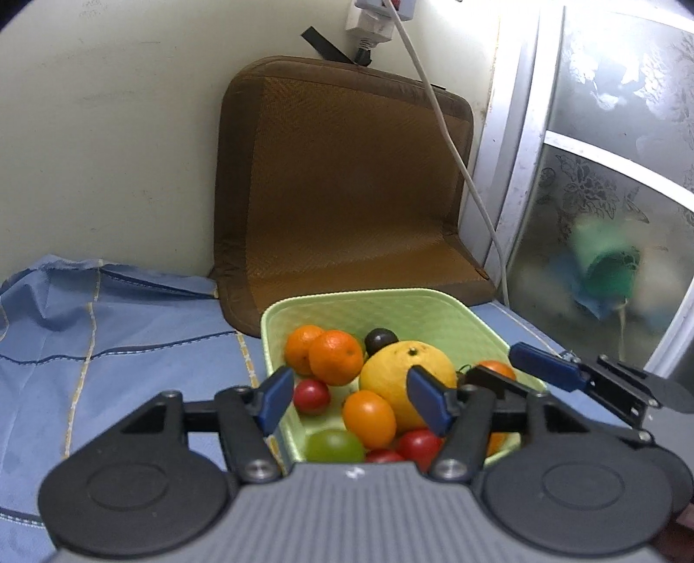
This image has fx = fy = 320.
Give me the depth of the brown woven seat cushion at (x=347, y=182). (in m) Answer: roughly 0.385m
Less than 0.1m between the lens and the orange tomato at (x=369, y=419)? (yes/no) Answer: no
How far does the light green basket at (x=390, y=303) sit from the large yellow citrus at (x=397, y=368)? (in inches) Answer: roughly 4.1in
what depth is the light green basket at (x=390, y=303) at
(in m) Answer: roughly 0.291m
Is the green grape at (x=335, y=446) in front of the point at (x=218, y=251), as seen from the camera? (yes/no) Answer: yes
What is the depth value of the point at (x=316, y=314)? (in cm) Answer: roughly 26.7cm
